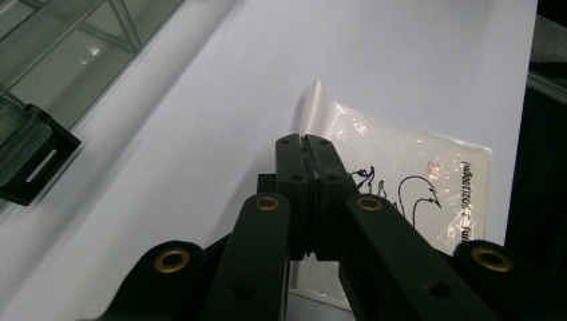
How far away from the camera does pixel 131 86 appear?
0.120 meters

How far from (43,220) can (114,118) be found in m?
0.043

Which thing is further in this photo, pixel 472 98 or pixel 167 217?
pixel 472 98

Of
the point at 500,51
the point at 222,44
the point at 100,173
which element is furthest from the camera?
the point at 500,51

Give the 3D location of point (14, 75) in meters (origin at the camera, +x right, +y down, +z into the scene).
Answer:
(-0.073, -0.023, 0.079)

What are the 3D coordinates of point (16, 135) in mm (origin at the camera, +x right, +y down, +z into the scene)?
(-74, -7, 80)

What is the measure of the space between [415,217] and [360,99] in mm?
56

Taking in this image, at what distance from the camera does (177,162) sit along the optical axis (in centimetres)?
11.0

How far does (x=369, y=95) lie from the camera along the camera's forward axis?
5.24 inches

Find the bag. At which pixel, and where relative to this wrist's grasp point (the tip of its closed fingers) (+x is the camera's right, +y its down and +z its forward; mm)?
(403, 194), offset (37, 7, 2)

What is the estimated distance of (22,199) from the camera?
0.090 m

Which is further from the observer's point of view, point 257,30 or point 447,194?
point 257,30

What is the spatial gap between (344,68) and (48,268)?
138mm

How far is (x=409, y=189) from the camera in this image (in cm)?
11.6

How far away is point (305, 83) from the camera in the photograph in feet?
0.430

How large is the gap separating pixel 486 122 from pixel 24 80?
0.179 metres

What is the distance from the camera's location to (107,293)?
9.1 centimetres

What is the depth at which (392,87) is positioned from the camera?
0.137m
